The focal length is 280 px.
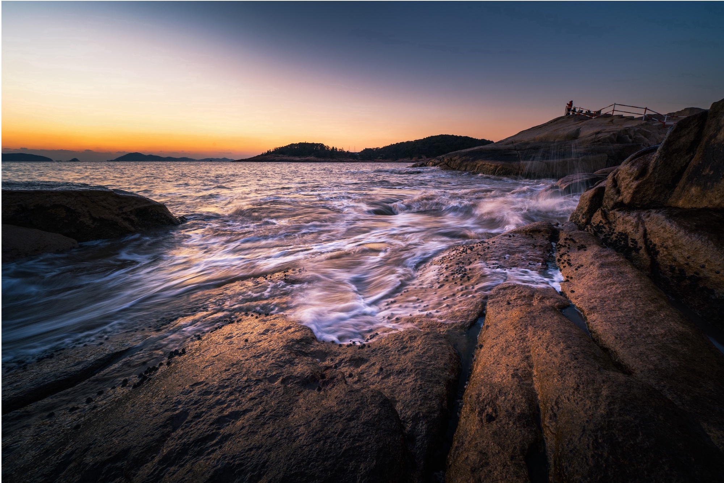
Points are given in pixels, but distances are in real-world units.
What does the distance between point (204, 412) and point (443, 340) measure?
1798 millimetres

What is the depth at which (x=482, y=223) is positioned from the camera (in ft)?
26.9

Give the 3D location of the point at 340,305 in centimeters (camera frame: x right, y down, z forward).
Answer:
(-28, 82, 353)

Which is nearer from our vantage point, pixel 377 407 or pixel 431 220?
pixel 377 407

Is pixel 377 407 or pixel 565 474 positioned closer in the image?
pixel 565 474

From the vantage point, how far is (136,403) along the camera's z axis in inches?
72.4

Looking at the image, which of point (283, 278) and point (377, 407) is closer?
point (377, 407)

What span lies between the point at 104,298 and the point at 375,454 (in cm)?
460

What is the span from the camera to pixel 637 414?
1.29m

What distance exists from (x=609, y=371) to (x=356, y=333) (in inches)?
77.3

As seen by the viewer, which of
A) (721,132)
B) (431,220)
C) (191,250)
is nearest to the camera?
(721,132)

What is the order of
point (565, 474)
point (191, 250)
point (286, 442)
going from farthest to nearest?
point (191, 250) > point (286, 442) > point (565, 474)

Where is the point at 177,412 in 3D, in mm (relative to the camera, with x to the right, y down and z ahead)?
(-1137, 1056, 1708)

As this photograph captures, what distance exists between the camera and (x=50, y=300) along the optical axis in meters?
4.01

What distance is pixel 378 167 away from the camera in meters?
52.0

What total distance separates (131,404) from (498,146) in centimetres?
3101

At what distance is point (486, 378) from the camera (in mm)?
1852

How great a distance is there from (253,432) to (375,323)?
1.69 metres

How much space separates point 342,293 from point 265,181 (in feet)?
70.2

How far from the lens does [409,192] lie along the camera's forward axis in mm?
14875

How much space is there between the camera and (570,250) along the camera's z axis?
387 centimetres

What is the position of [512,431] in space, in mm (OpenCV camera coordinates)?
(792, 1000, 1463)

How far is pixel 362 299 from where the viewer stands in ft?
12.3
